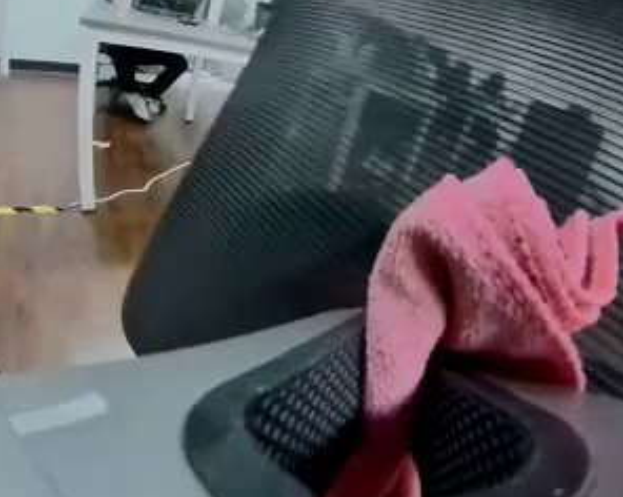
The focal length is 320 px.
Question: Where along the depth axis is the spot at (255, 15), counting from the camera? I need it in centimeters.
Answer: It's roughly 256.2cm from the lens.

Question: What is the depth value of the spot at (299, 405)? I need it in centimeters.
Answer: Roughly 8.0cm from the viewpoint.

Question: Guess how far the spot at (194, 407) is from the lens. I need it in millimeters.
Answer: Roughly 62mm from the viewpoint.

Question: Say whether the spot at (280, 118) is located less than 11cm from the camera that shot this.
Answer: No

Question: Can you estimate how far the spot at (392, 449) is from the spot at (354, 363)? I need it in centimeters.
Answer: Just about 3.8cm.

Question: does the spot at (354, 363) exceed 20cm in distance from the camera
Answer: No

